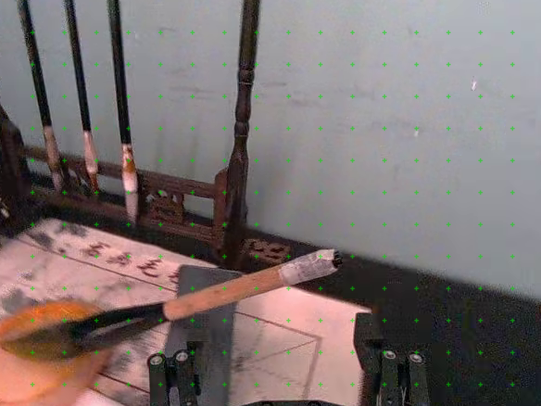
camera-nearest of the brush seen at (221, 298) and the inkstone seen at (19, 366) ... The brush.
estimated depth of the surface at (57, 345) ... 24.8 centimeters.
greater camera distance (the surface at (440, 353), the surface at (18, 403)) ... The surface at (440, 353).
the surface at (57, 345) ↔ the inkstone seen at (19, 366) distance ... 3.5 centimeters.
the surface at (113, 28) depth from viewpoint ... 27.1 centimeters.
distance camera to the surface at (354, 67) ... 35.4 centimeters.
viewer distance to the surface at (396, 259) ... 43.1 centimeters.
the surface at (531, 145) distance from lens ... 33.7 centimeters.
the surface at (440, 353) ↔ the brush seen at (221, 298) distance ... 21.7 centimeters.
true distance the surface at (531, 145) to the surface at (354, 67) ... 17.9 centimeters.
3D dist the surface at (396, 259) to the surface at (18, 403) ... 37.6 centimeters.
